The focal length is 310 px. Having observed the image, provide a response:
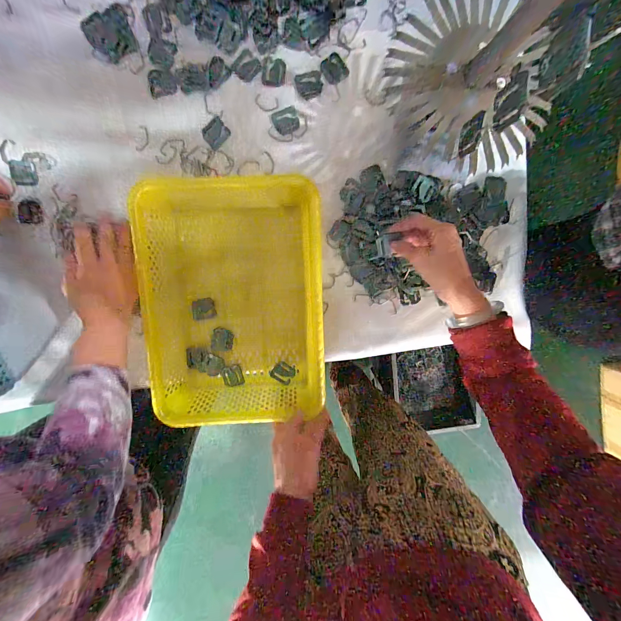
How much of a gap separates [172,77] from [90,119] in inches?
5.51

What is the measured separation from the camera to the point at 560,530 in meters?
0.289

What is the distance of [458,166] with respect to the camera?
1.620 feet

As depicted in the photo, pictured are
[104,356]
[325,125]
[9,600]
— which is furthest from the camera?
[325,125]

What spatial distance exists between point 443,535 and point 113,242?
618 mm

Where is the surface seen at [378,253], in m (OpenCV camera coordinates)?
(0.113, -0.093, 0.508)

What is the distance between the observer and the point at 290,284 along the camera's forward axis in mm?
526

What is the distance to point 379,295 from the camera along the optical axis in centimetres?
53.1

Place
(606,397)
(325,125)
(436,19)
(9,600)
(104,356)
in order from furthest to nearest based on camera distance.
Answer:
1. (606,397)
2. (325,125)
3. (104,356)
4. (436,19)
5. (9,600)

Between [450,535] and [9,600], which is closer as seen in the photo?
[9,600]

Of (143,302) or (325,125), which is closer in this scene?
(143,302)

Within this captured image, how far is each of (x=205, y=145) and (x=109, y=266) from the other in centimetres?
23.4

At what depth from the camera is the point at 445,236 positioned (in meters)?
0.363

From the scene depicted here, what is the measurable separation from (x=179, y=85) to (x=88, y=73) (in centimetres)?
13.0

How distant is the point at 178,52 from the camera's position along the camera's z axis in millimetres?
459

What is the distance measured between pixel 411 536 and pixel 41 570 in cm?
43.6

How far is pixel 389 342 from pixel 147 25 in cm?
61.6

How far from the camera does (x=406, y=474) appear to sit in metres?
0.553

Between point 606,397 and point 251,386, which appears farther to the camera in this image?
point 606,397

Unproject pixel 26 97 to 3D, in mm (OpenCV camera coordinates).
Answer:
(-419, -314, 454)

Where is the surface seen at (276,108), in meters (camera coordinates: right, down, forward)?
(-0.052, -0.312, 0.478)

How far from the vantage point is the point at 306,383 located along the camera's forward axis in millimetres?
524

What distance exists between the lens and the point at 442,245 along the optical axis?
364mm
